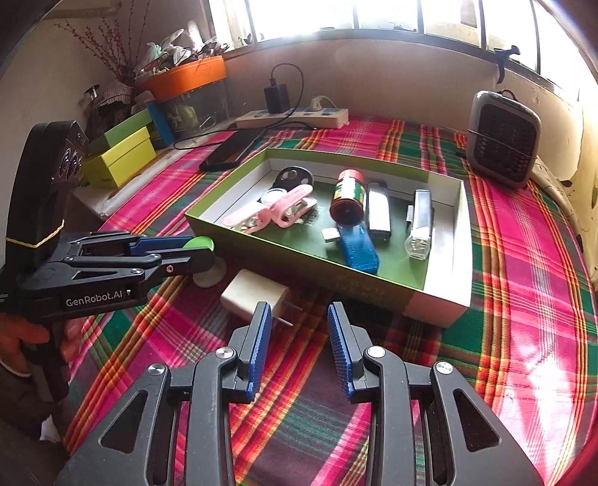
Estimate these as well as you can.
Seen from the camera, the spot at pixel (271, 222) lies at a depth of 0.23 m.
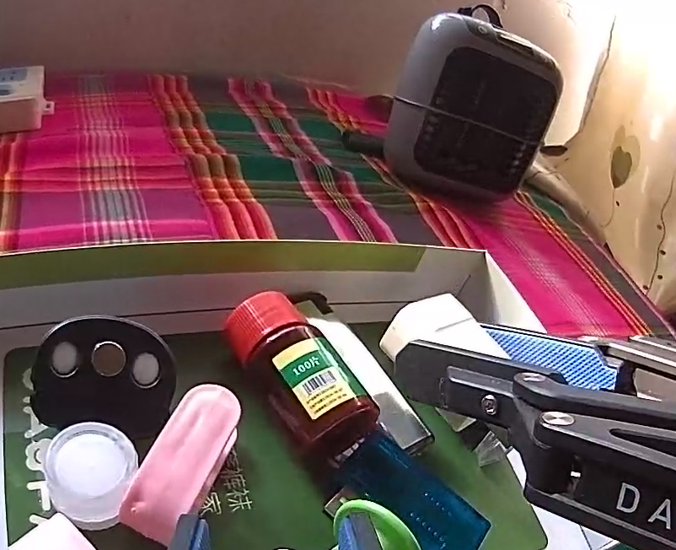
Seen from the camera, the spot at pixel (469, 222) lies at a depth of 0.36 m.
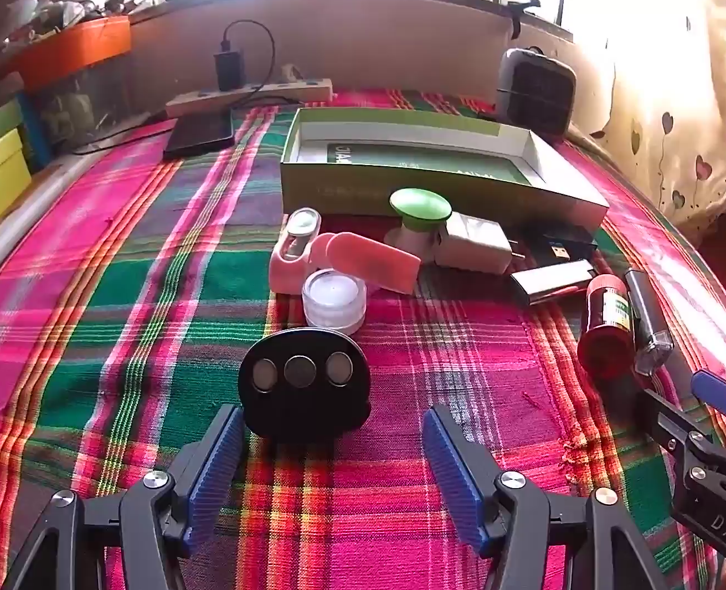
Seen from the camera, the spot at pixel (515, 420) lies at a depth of 0.12 m.
